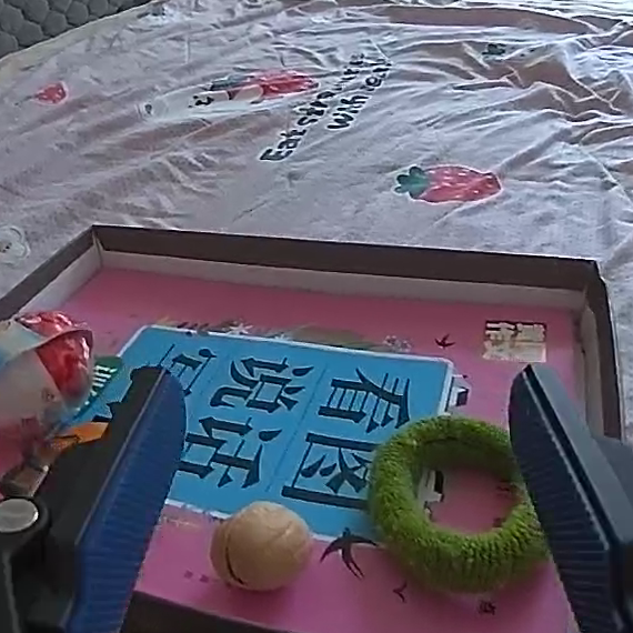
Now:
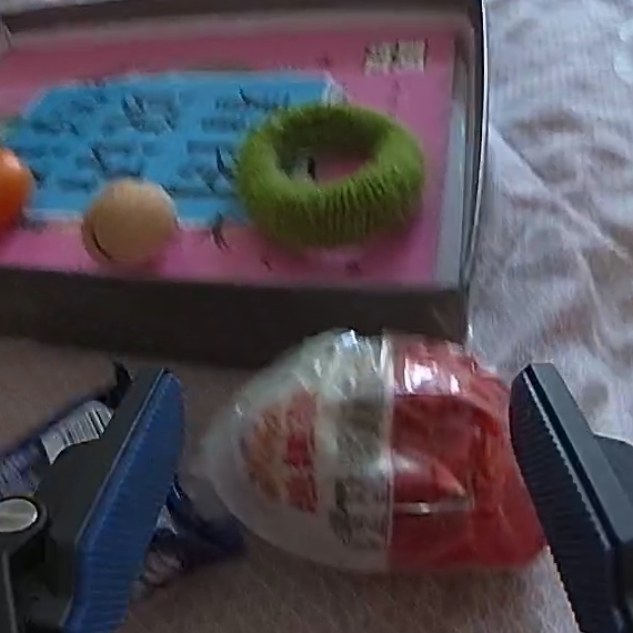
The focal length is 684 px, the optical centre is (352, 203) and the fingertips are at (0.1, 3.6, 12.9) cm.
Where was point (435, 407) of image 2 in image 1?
out of view
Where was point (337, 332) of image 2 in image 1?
out of view
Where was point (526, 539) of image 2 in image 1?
out of view
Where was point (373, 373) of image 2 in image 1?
out of view
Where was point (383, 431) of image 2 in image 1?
out of view
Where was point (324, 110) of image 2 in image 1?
[455, 424]
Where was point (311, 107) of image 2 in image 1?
[441, 415]
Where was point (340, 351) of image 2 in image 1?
out of view
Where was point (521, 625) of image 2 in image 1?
out of view
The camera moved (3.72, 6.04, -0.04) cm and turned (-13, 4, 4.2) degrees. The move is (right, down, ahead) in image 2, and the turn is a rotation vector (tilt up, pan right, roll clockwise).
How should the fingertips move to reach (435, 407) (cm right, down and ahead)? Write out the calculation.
Same point in image 1: out of view, so can't triangulate
Depth by eye ≈ 13.3 cm
Right of the camera ≈ 1.7 cm
Down from the camera ≈ 4.1 cm
Offset = (right, down, depth) - fingertips = (1.7, 4.1, 13.3) - (0.1, 3.6, 12.9) = (1.6, 0.5, 0.4) cm
Between the fingers? yes
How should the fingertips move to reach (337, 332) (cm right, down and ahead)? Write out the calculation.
Same point in image 1: out of view, so can't triangulate
Depth by eye ≈ 18.2 cm
Right of the camera = (x - centre x) · depth / focal length = (337 - 352) · 18.2 / 684 = -0.4 cm
Down from the camera = (y - centre y) · depth / focal length = (332 - 203) · 18.2 / 684 = 3.4 cm
Offset = (right, down, depth) - fingertips = (-0.4, 3.4, 18.2) - (0.1, 3.6, 12.9) = (-0.5, -0.2, 5.3) cm
Between the fingers? no
